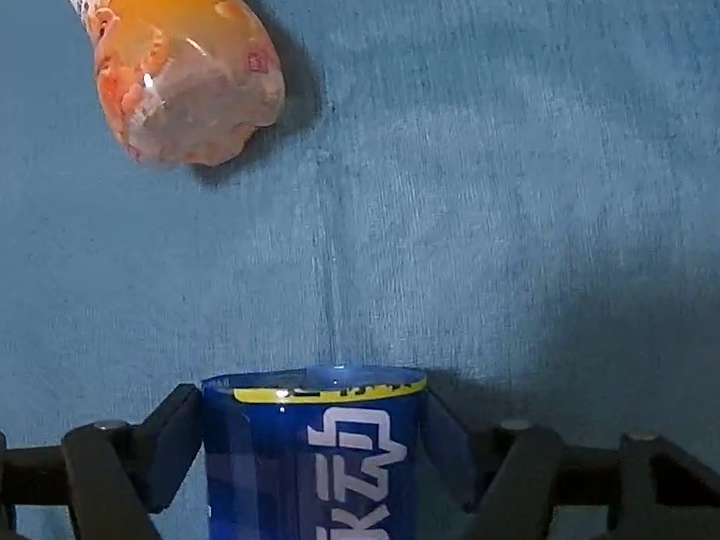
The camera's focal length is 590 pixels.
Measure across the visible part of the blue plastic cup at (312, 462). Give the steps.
Physical size ≈ 4.8 cm
Edges: (206, 466), (414, 460)
Size in pixels = √((414 - 206)² + (466 - 460)²) = 208 px
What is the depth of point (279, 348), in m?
0.202
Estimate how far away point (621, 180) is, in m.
0.162
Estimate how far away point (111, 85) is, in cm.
16.5
